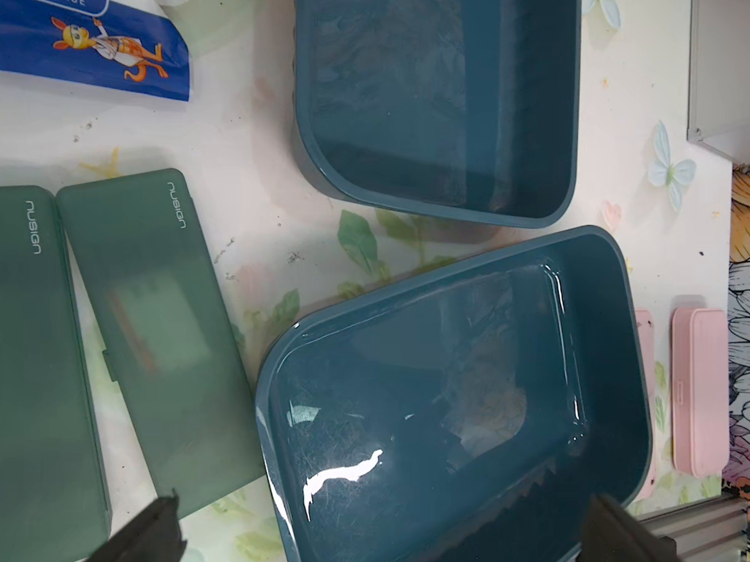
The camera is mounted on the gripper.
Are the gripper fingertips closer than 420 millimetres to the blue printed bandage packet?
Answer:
yes
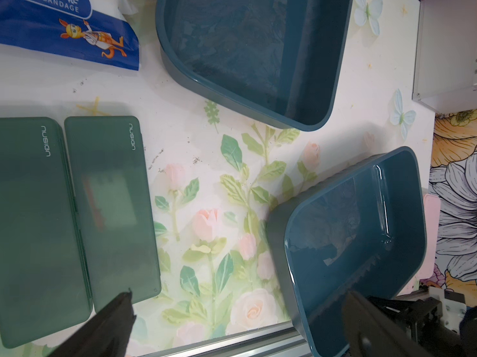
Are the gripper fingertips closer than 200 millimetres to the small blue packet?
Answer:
no
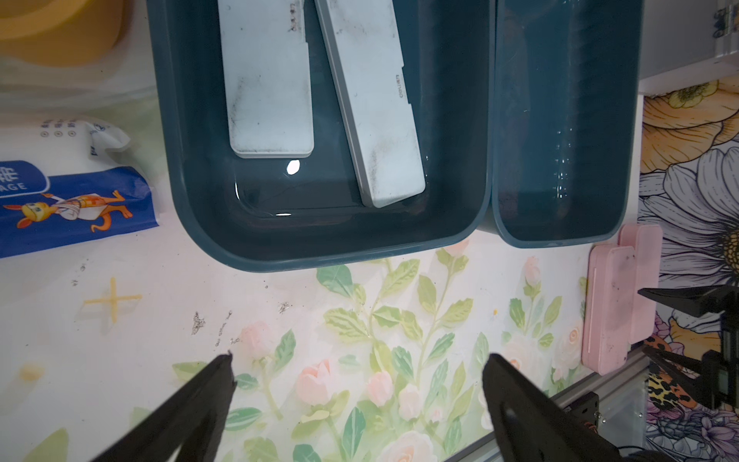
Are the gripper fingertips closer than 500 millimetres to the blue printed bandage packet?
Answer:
yes
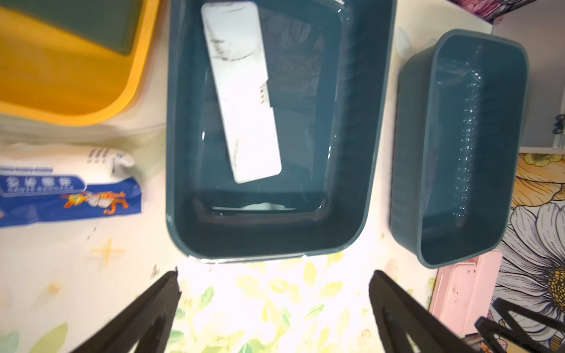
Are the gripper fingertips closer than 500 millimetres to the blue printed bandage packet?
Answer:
yes
